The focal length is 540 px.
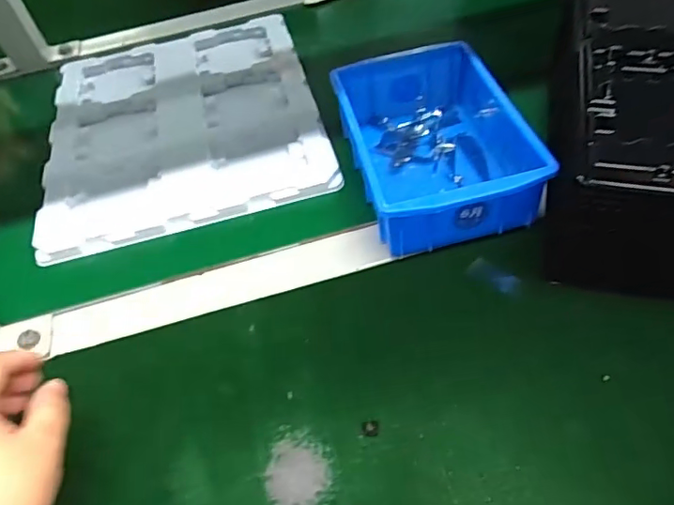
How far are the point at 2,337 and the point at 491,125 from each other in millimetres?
450

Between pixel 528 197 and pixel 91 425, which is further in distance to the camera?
pixel 528 197

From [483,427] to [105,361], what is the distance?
0.269 meters

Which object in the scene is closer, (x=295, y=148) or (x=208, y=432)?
(x=208, y=432)

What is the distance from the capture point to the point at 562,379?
0.358 meters

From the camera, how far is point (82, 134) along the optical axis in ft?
1.902

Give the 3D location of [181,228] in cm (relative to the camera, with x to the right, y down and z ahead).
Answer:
(-14.0, -2.2, 48.5)

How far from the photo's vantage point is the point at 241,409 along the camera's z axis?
363 mm

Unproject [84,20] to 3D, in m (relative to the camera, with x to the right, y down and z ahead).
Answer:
(-0.418, -0.385, 0.892)

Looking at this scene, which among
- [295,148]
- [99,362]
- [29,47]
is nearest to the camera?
[99,362]

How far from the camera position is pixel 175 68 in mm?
642

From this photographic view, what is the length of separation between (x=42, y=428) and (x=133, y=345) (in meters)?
0.119

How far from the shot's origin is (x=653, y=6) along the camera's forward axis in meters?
0.490

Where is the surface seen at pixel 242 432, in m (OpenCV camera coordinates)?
(-0.062, 0.118, 0.354)

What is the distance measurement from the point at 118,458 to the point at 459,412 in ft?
0.732

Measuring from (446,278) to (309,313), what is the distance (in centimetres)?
11.4

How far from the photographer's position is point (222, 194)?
19.39 inches

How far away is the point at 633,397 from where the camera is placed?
33.4cm

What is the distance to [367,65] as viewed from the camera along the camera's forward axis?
506mm

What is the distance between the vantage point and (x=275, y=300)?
0.419 m

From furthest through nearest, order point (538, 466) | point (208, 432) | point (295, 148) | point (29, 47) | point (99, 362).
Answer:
point (29, 47) → point (295, 148) → point (99, 362) → point (208, 432) → point (538, 466)

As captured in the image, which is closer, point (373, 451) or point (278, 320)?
point (373, 451)

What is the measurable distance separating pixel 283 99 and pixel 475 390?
367mm
